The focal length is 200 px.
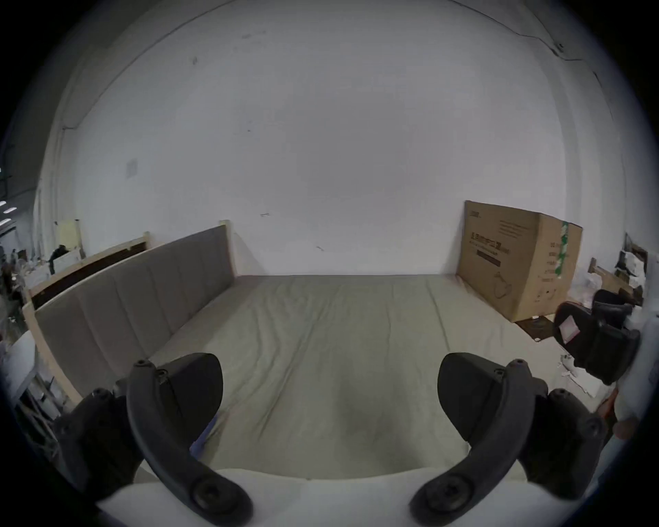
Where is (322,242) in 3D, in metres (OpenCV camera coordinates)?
(-0.041, -0.128, 1.149)

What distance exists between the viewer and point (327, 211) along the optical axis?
1.087 metres

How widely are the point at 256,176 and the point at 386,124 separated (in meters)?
0.816

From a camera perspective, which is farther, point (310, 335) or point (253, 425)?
point (310, 335)

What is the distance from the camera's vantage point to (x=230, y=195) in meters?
1.070

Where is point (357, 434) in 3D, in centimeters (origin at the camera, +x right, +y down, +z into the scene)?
(6.2, 37.4, 32.0)

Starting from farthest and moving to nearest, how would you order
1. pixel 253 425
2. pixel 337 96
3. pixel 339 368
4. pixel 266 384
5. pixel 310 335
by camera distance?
1. pixel 337 96
2. pixel 310 335
3. pixel 339 368
4. pixel 266 384
5. pixel 253 425

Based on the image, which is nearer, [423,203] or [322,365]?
[322,365]

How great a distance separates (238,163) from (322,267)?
0.838 metres

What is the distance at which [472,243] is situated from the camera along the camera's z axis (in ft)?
3.186

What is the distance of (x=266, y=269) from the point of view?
1.223 metres

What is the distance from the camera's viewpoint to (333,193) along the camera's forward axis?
1.053m

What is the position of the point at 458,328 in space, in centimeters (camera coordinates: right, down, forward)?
(50.3, 25.3, 63.3)

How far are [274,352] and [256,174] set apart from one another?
97.3 centimetres

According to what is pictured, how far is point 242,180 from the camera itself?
104.1 cm

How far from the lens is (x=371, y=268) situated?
3.893 ft

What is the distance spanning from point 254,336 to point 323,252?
66.2cm

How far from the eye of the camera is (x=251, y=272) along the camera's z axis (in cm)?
123.5

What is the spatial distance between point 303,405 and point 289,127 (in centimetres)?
126.3

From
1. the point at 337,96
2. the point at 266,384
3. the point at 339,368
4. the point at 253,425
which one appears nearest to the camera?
the point at 253,425

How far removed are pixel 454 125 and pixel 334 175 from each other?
2.772ft

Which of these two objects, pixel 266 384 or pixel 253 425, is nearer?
pixel 253 425

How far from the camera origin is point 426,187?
100.4 cm
